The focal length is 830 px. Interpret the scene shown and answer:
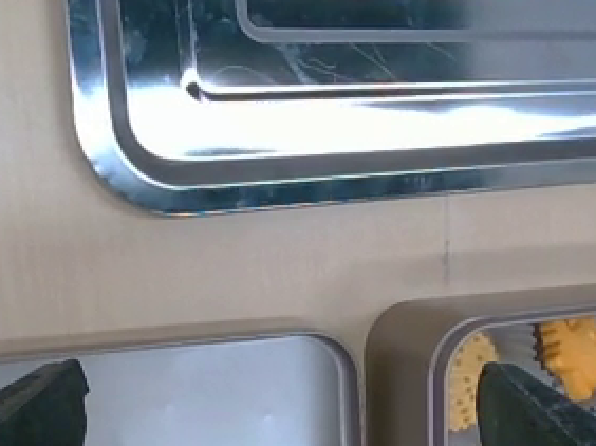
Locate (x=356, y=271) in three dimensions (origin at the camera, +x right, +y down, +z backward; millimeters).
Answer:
(24, 20, -338)

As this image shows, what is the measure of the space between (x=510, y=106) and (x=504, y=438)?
256 mm

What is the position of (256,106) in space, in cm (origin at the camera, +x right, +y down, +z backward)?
(-1.6, -4.4, -32.0)

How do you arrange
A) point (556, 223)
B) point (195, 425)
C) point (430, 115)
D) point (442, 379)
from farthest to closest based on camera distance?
point (556, 223), point (430, 115), point (195, 425), point (442, 379)

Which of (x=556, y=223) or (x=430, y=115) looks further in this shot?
(x=556, y=223)

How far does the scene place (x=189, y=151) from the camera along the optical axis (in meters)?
0.310

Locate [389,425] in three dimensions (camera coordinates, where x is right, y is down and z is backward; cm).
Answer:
(3.6, 8.0, -32.2)

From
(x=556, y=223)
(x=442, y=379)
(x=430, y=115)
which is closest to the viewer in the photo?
(x=442, y=379)

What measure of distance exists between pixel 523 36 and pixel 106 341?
21.8 centimetres

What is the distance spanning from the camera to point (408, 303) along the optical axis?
13.58 inches

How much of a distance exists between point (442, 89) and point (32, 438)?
265 millimetres

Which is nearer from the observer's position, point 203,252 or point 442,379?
point 442,379

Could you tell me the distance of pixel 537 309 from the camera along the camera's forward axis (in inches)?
12.18

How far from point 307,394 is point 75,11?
16.7cm

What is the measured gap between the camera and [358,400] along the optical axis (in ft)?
1.094

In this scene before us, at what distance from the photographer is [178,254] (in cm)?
31.1

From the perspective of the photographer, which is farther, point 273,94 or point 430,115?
point 430,115

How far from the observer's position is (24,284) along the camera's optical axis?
29.0cm

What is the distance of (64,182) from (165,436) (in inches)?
3.97

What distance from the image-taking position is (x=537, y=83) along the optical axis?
36.8 cm

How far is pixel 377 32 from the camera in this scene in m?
0.340

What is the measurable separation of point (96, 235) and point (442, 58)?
160 mm

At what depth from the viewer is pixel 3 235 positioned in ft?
0.943
